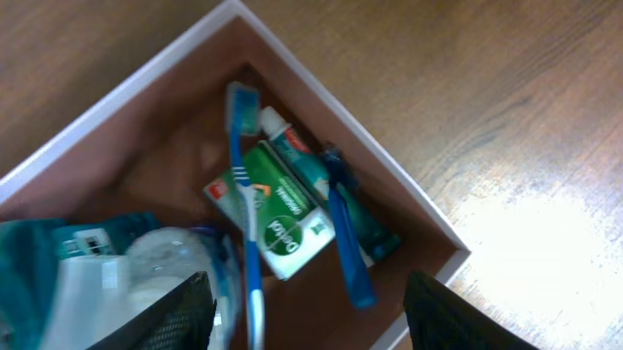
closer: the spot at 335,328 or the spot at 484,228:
The spot at 335,328
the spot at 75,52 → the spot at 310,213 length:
226 mm
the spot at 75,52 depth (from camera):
249 mm
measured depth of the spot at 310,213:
225 mm
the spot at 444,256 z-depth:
182 mm
